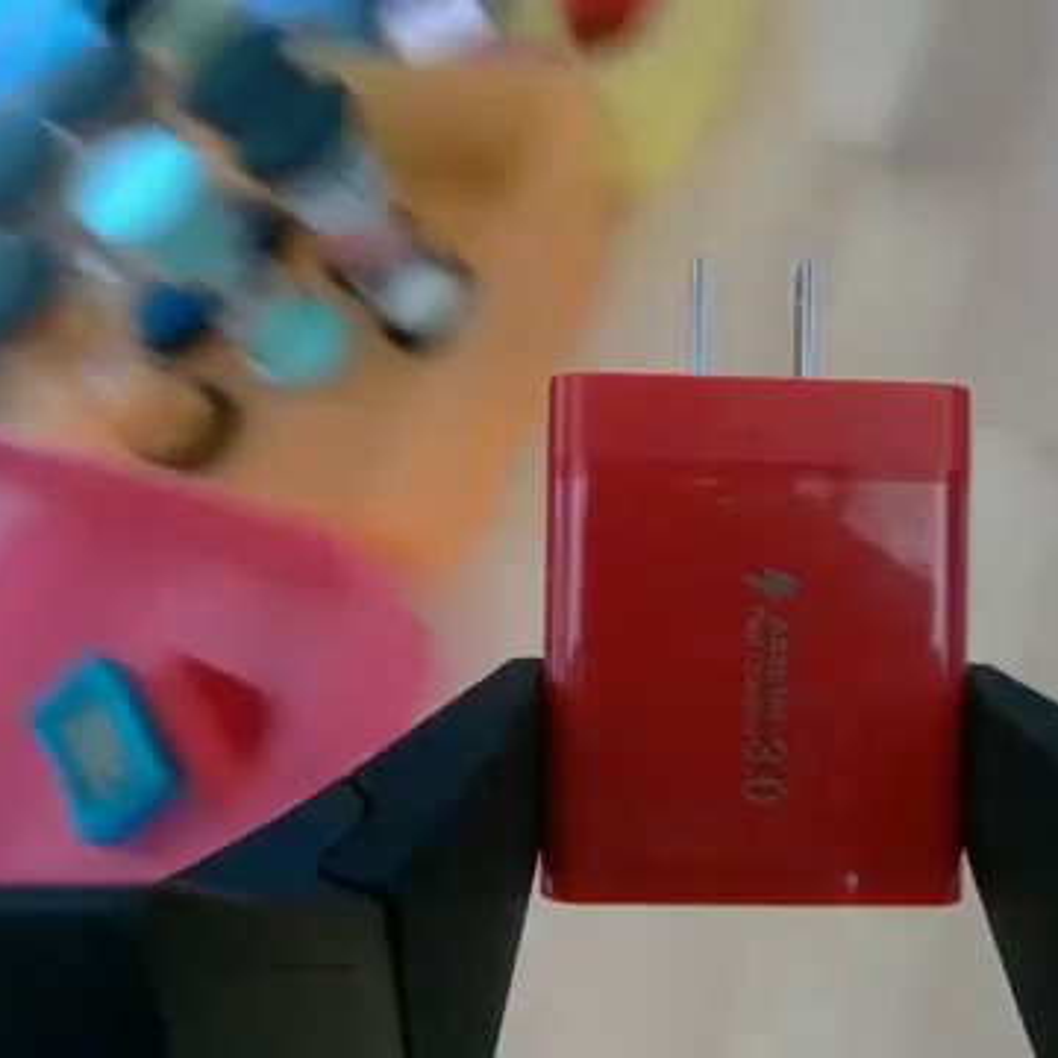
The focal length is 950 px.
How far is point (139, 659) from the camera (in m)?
0.363
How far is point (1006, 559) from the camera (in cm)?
28.7
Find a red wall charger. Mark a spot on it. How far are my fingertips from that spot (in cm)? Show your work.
Where the fingertips would meet: pixel (743, 704), depth ≈ 11.0 cm
Red wall charger: pixel (756, 636), depth ≈ 9.8 cm
Ahead = object depth - fingertip depth = 9.8 - 11.0 = -1.2 cm
Right of the fingertips ≈ 0.0 cm
Down from the fingertips ≈ -0.9 cm
Distance = √(ahead² + right² + down²) = √((-1.2)² + 0.0² + (-0.9)²) = 1.5 cm
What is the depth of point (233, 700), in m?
0.320
